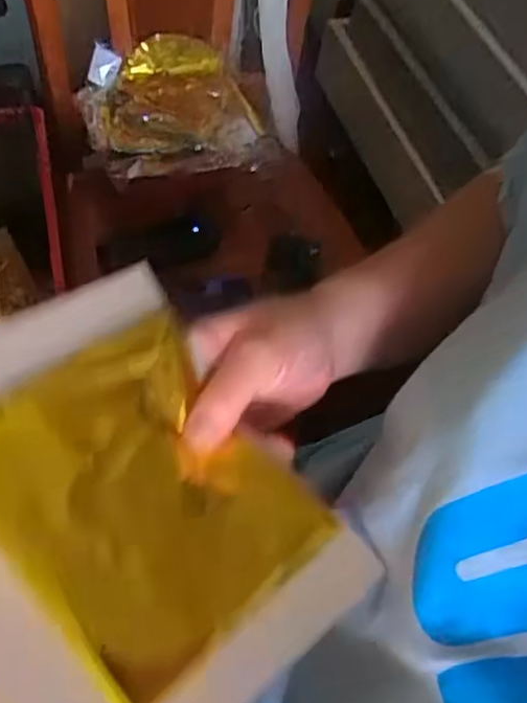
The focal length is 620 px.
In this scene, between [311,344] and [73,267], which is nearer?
[311,344]

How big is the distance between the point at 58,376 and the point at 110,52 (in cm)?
84.5

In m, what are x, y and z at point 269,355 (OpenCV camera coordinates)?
(0.002, 0.003, 0.301)

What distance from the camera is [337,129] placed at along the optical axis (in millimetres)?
1985

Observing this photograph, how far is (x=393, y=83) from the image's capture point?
206.1 cm

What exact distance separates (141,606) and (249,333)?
14.2 cm

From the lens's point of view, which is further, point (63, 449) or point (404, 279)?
point (404, 279)

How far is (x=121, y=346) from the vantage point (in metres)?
0.30

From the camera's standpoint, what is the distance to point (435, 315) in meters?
0.41

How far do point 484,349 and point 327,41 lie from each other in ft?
5.66

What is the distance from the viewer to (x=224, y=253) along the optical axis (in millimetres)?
968

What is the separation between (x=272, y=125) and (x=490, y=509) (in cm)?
104.6

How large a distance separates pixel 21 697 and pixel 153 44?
980 mm

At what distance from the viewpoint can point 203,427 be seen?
29.0 centimetres

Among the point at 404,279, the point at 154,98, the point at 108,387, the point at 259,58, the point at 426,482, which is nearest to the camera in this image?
the point at 426,482

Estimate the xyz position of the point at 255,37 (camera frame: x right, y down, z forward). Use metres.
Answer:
(-0.020, -0.483, 1.057)

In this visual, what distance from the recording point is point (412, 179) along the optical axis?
2145 millimetres

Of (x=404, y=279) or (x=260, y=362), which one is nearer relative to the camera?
(x=260, y=362)

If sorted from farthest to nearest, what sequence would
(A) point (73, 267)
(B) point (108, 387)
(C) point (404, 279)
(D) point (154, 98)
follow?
1. (D) point (154, 98)
2. (A) point (73, 267)
3. (C) point (404, 279)
4. (B) point (108, 387)

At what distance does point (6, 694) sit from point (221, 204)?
0.82 m

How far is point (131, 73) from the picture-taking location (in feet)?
3.23

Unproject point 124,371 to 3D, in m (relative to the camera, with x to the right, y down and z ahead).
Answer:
(-0.067, 0.010, 0.290)

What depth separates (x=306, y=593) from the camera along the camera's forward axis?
0.25 metres
